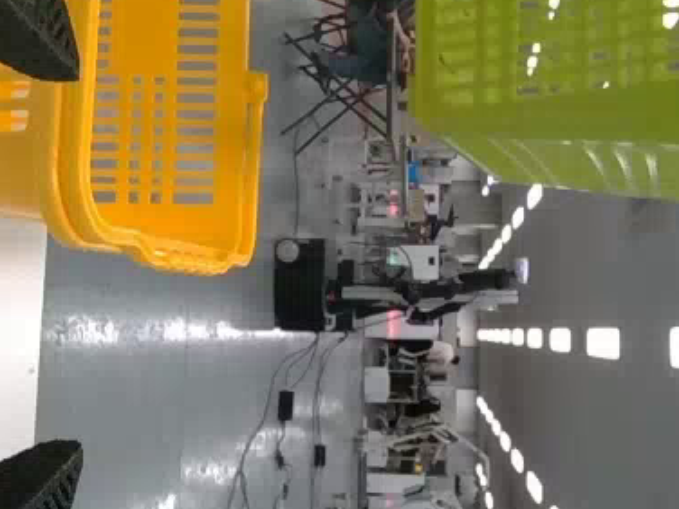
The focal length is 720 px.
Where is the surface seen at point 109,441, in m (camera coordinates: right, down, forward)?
(-0.733, 0.598, 2.288)

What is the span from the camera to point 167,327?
274.9cm

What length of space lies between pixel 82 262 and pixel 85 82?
1.938m

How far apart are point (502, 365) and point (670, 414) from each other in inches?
155.91

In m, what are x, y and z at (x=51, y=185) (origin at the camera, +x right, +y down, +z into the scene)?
(-0.108, -0.026, 0.270)

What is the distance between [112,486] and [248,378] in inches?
64.84

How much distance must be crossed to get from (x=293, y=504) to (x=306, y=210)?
2.183 meters

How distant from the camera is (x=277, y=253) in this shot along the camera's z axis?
4.516m

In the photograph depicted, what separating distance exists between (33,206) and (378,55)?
4.646 metres

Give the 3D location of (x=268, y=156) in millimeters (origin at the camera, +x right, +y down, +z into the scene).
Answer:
(-428, -595, 4324)

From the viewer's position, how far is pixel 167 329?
2.749 metres

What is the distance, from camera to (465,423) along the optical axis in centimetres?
868.2

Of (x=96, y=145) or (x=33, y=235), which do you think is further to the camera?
(x=33, y=235)

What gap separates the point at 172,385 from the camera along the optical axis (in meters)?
2.821

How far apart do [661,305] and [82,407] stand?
423.1 centimetres

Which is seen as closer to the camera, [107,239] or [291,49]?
[107,239]

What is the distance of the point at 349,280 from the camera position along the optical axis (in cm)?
524.2

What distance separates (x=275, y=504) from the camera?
4617mm

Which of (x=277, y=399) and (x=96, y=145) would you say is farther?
(x=277, y=399)

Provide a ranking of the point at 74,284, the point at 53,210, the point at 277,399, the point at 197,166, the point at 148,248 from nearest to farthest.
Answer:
the point at 53,210
the point at 148,248
the point at 197,166
the point at 74,284
the point at 277,399

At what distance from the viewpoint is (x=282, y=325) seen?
453.5 centimetres

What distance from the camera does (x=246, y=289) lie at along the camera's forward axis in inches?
152.52

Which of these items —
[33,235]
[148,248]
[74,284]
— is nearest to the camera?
[148,248]
